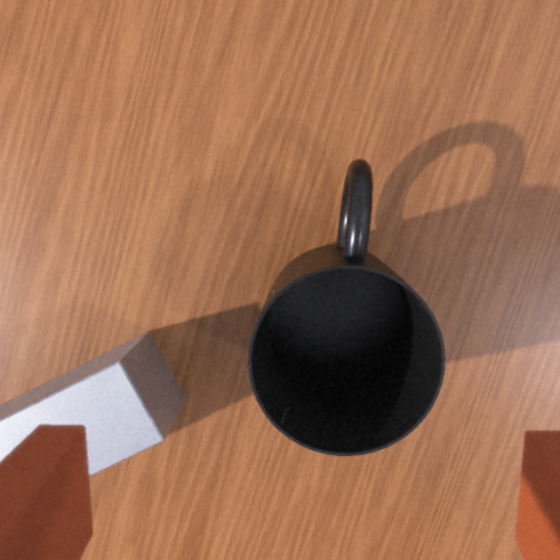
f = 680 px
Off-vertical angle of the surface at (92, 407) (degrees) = 90 degrees
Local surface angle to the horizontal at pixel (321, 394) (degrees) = 88 degrees
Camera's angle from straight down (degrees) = 9 degrees
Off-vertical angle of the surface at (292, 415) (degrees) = 1 degree
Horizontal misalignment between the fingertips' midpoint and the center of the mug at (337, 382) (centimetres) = 4 centimeters
